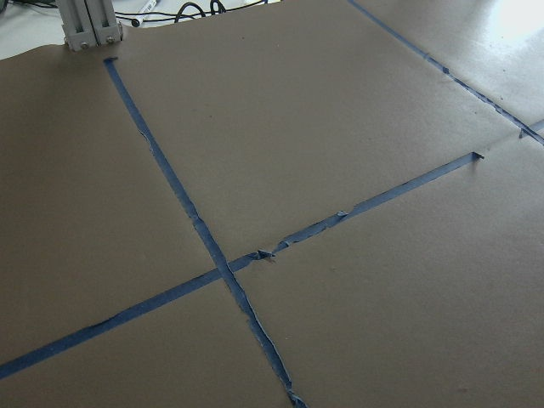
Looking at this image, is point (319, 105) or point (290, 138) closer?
point (290, 138)

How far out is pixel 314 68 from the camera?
1.721ft

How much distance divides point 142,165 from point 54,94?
16.4cm

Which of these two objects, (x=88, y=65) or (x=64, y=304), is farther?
(x=88, y=65)

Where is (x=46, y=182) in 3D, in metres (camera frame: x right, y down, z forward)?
(-0.215, -0.023, 0.376)

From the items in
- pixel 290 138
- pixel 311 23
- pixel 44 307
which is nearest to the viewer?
pixel 44 307

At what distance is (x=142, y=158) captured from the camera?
40.2cm

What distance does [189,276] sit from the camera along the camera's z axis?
1.056 feet

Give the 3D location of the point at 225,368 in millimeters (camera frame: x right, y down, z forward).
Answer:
(-33, 114, 279)

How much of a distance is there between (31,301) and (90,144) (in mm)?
176

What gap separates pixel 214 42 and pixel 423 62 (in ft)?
0.959

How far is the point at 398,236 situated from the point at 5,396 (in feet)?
1.059

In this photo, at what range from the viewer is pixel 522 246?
36.1 cm

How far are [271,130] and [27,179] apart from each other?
24.9 centimetres

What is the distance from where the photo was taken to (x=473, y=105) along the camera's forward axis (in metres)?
0.492

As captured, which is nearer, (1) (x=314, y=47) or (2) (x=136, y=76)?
(2) (x=136, y=76)

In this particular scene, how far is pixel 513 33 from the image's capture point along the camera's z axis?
24.42 inches

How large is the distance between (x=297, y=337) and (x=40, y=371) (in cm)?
18.0

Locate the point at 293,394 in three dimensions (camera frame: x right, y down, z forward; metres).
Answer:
(0.015, 0.129, 0.270)

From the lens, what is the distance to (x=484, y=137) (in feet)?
1.490

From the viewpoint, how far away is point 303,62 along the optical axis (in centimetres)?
53.2

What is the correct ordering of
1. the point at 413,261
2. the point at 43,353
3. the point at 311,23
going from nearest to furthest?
1. the point at 43,353
2. the point at 413,261
3. the point at 311,23

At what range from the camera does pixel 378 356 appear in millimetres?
290
